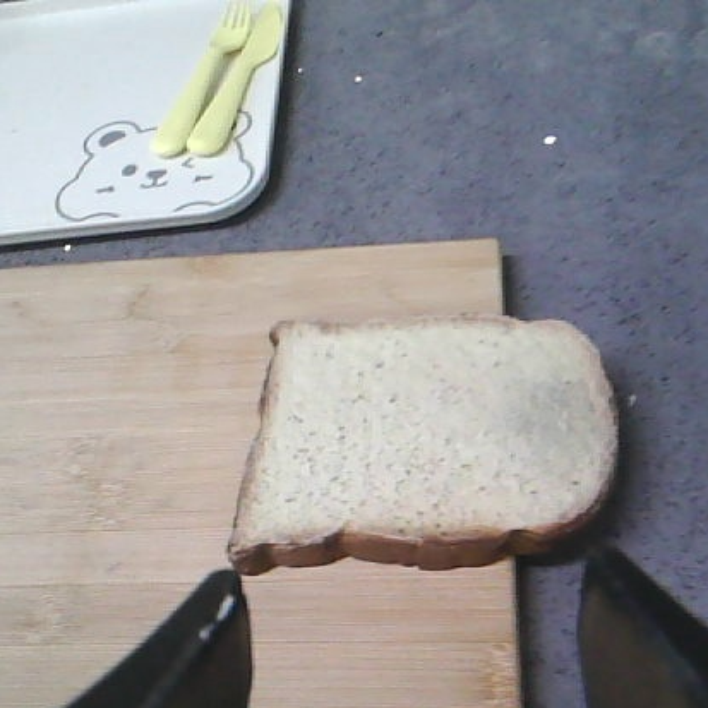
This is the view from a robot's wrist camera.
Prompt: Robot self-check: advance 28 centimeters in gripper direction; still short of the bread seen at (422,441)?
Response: no

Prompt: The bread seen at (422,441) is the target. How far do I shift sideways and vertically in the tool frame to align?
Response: right: 0.2 centimeters / down: 5.7 centimeters

